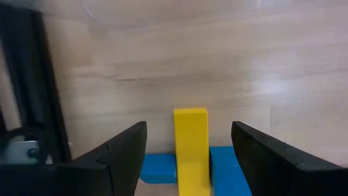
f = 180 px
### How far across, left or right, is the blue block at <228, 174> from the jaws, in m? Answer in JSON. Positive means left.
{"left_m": -0.025}

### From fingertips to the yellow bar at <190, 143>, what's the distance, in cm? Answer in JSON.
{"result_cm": 2.3}

